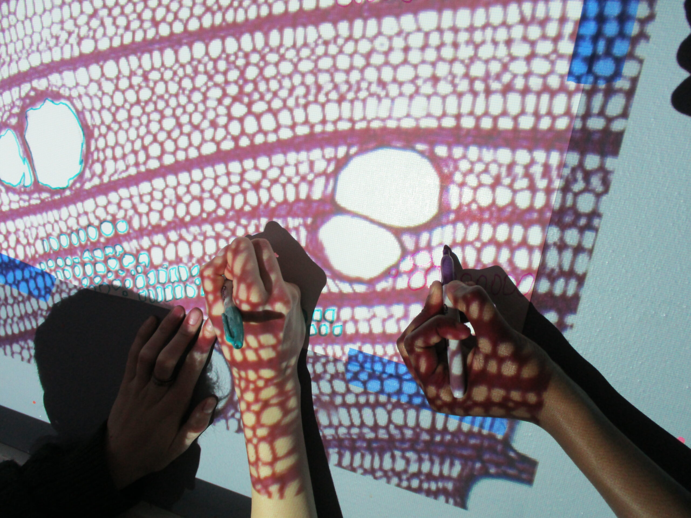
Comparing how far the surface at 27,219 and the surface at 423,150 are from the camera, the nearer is the surface at 423,150.
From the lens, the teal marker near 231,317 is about 40 cm away.
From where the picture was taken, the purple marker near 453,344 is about 39 cm away.
